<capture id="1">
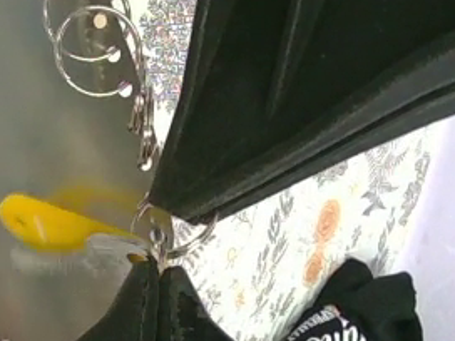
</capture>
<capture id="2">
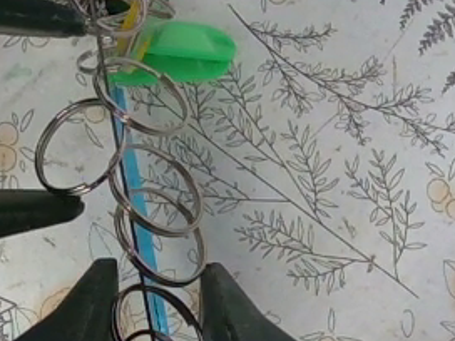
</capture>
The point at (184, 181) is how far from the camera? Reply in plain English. The z-distance from the camera to the point at (184, 181) is 25.9 cm.
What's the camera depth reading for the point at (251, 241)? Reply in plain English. From the viewpoint of this photo, the point at (251, 241) is 26.2 cm away.
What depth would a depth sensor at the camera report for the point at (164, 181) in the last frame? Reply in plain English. The camera is separated from the point at (164, 181) in the last frame by 25.8 cm.
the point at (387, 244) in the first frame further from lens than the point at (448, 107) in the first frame yes
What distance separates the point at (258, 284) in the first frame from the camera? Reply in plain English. The z-distance from the camera to the point at (258, 284) in the first frame is 47.9 cm.
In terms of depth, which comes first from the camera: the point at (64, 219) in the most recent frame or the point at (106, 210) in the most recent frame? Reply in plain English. Depth-wise, of the point at (64, 219) in the most recent frame and the point at (106, 210) in the most recent frame, the nearer is the point at (64, 219) in the most recent frame.
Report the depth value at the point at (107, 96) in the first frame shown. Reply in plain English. Relative to the camera, the point at (107, 96) in the first frame shown sits at a depth of 15.7 cm.
